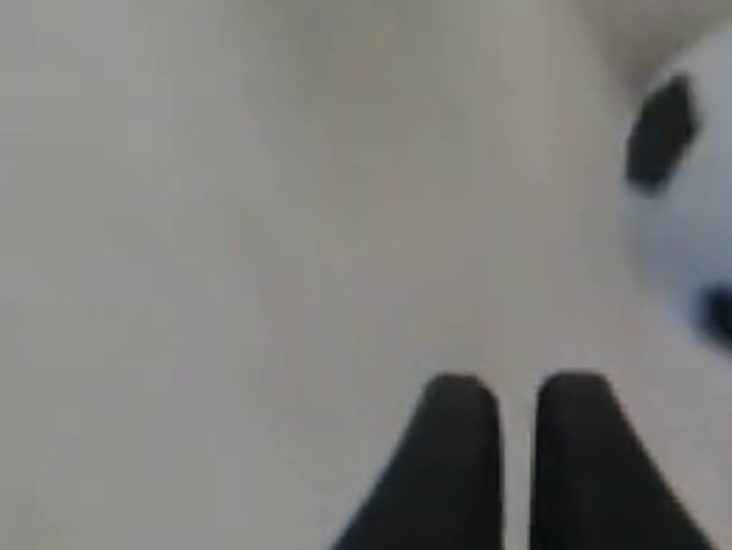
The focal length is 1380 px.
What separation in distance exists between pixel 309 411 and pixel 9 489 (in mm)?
30

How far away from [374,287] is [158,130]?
2.5 cm

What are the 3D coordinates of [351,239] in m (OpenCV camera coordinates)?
(-0.001, -0.003, 0.135)

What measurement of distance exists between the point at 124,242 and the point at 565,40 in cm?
4.6

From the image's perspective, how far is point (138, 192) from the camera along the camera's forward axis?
133mm

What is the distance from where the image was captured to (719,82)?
0.112m

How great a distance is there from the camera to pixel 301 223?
134 millimetres

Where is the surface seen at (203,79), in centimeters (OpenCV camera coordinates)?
(-1.5, -1.8, 12.9)

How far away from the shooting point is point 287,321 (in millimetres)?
138

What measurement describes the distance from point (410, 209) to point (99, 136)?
0.097ft

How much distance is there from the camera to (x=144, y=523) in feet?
0.476

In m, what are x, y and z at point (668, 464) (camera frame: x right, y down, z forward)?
(0.031, 0.020, 0.144)

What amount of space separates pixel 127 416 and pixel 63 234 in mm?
19

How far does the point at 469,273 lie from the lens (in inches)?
5.35

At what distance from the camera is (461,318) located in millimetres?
138

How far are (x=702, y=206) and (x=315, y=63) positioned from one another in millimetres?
40

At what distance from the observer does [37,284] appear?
13.6 cm

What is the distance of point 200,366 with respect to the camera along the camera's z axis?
139mm
